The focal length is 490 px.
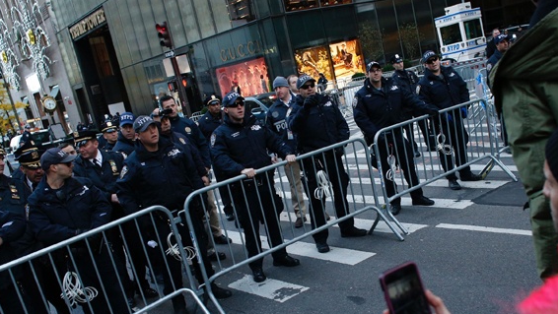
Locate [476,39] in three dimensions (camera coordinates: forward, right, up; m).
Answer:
(24.46, 10.17, 6.04)

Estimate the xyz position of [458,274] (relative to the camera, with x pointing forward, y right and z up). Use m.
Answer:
(4.74, 1.79, -1.17)

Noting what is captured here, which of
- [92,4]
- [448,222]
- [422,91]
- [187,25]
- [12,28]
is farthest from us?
[12,28]

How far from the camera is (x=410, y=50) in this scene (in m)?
28.5

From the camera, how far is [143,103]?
116 feet

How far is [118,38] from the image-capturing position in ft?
116

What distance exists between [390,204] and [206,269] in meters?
2.93

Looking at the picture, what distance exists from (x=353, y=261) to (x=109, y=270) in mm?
2651

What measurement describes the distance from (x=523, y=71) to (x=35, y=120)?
192 feet

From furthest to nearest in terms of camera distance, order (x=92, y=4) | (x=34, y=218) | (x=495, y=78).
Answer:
(x=92, y=4) → (x=34, y=218) → (x=495, y=78)

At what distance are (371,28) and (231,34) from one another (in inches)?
304

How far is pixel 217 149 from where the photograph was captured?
634 cm

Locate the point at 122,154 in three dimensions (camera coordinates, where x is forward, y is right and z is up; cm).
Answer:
(763, -233, 5)

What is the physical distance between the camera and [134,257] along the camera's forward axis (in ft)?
20.7

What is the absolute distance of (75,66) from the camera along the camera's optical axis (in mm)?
44116

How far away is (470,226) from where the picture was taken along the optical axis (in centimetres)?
587

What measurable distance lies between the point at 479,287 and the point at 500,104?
2761 millimetres

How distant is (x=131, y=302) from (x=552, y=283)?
5959 millimetres

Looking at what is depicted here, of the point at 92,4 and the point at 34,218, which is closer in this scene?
the point at 34,218

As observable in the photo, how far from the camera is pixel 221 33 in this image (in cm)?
2627

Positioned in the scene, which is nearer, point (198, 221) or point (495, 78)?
point (495, 78)

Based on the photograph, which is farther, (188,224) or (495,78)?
(188,224)

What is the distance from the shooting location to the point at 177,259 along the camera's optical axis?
17.9ft
